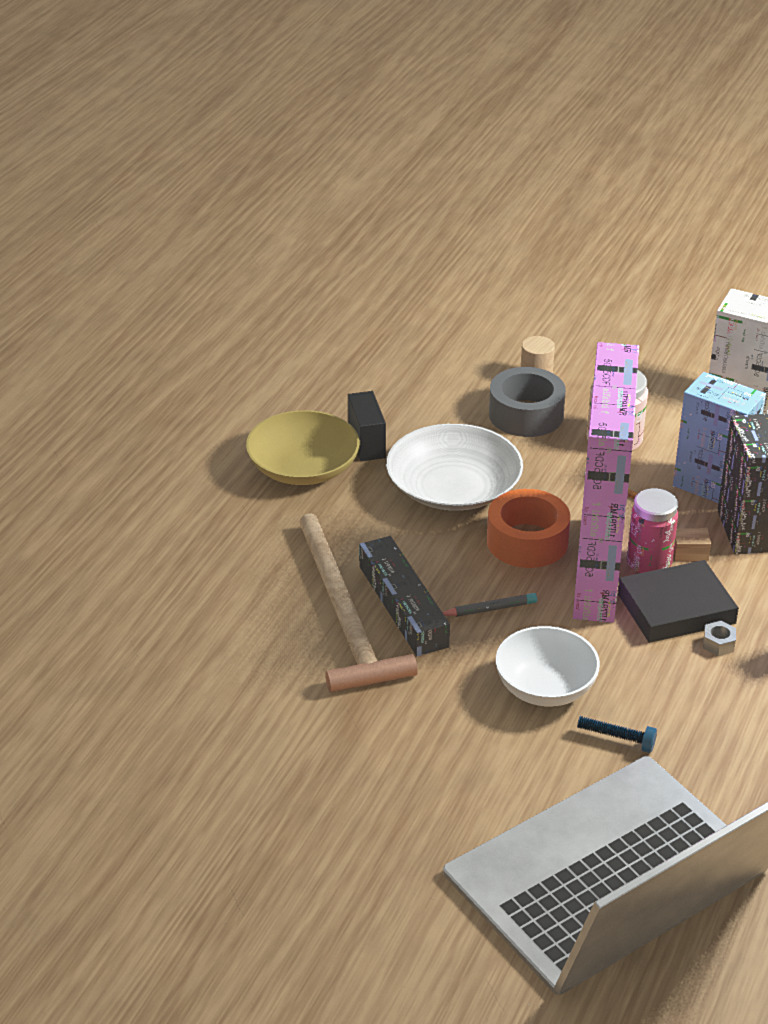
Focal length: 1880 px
Checking: how far is the box at pixel (367,425) from the marker at pixel (492,605) in cm? Digits only.
Answer:
37
Quick one: depth of the box at pixel (367,425) in cm? Digits only.
Answer:
263
What's the camera depth reading for the nut at pixel (717,633) in cm? Digits only.
Answer:
238
